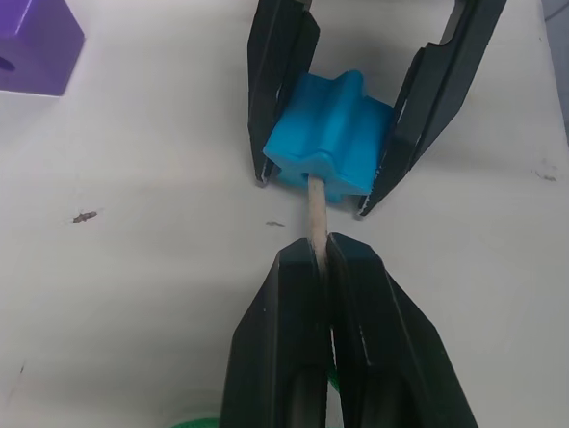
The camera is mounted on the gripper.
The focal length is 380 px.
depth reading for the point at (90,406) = 10.0cm
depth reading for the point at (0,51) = 12.0cm
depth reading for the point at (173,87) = 14.2cm
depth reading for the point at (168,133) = 13.4cm
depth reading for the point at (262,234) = 12.1cm
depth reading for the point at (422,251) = 12.1cm
